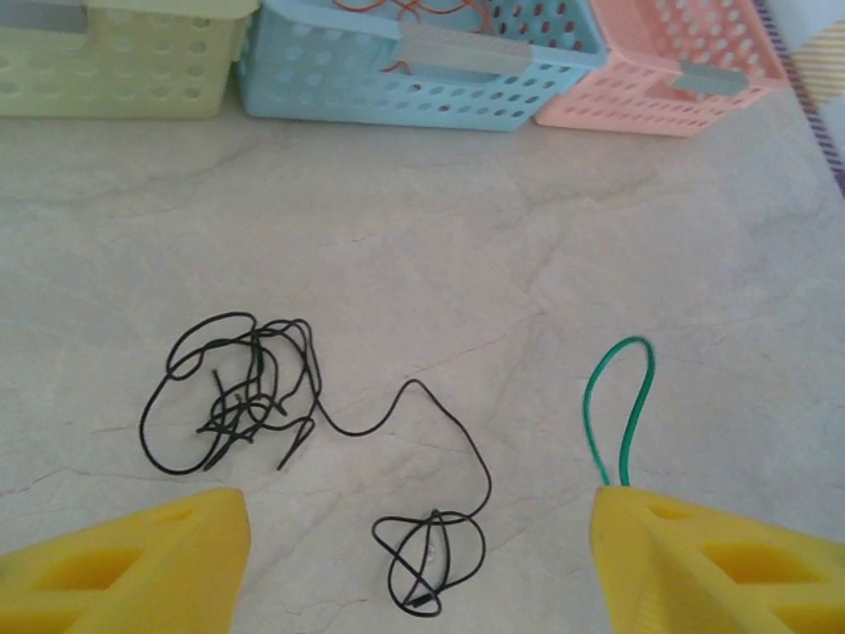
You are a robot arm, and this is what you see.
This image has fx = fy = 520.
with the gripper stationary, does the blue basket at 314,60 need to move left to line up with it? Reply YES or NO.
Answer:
NO
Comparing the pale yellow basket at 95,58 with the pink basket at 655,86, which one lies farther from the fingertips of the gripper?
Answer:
the pink basket
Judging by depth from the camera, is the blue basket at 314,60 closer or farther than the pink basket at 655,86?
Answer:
closer
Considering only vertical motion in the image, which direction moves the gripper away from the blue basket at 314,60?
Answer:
down
